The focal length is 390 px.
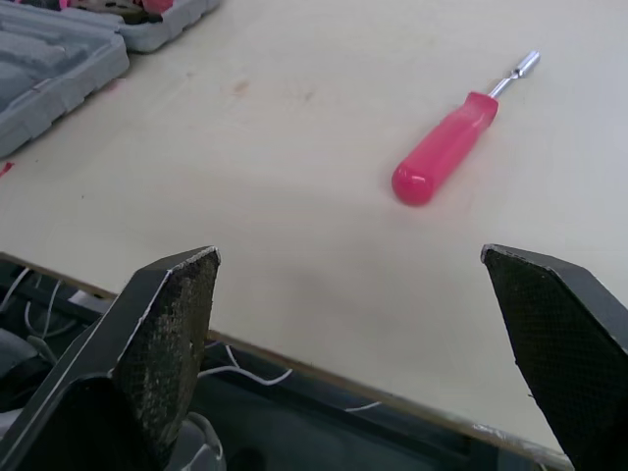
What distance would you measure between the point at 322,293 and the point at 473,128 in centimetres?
12.1

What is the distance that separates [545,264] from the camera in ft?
0.250

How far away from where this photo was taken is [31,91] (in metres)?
0.211

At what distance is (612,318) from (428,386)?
0.244 feet

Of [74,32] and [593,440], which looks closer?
[593,440]

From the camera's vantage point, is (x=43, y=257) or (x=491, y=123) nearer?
(x=43, y=257)

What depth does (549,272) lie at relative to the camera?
73 millimetres

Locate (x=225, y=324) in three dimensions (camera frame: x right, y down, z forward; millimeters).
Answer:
(-34, 33, 141)

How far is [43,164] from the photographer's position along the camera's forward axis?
0.201 meters

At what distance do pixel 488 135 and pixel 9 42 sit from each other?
311 millimetres

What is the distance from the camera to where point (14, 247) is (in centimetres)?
16.6

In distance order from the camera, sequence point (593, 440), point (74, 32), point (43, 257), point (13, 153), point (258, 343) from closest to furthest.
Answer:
point (593, 440)
point (258, 343)
point (43, 257)
point (13, 153)
point (74, 32)

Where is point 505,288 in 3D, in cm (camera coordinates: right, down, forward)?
(4.5, 1.3, 9.0)

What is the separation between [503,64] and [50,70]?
0.969 feet

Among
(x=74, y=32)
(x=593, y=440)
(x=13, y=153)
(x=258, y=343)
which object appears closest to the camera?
(x=593, y=440)

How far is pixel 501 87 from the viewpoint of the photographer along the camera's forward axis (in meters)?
0.233

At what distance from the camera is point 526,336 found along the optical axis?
0.081 m

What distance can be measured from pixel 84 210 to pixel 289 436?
0.752 metres

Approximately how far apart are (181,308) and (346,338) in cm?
7.6

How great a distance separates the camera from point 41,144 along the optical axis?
21.1 centimetres

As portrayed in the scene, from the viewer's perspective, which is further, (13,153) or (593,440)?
(13,153)

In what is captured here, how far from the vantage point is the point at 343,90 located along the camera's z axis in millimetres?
241

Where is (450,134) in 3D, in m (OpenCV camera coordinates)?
(0.068, -0.051, 0.193)
